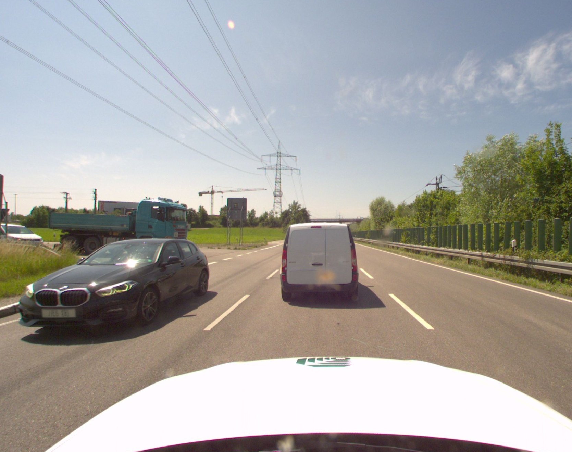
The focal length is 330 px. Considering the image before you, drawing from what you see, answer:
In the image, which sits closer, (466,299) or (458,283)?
(466,299)

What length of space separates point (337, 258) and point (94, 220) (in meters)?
18.2

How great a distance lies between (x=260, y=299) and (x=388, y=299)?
115 inches

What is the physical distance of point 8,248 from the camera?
14.1m

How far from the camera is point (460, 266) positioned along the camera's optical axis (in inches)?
538

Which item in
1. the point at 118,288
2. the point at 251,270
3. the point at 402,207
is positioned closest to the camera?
the point at 118,288

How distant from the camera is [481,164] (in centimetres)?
1742

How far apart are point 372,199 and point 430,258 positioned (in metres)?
36.0

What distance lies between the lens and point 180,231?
20850 mm

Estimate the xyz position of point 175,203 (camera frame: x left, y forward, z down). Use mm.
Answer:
(6753, 21518, -1377)

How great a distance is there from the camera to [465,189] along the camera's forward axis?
2038cm

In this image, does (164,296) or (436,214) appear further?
(436,214)

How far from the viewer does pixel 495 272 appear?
11.0 metres

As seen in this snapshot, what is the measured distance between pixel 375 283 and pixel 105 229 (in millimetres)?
17035

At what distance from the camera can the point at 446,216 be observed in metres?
24.6

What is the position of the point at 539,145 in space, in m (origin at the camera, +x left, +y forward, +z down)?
(-13.46, 16.39, -4.23)

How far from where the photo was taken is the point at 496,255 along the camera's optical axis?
11560mm

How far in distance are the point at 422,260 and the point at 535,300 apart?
444 inches

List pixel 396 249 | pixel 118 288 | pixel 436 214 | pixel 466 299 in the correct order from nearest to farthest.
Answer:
pixel 118 288 < pixel 466 299 < pixel 436 214 < pixel 396 249

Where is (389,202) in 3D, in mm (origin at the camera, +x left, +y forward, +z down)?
(-17195, 53145, -3720)

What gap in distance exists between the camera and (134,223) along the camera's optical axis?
2052cm

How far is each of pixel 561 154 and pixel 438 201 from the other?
13.9 m

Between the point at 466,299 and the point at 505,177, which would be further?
the point at 505,177
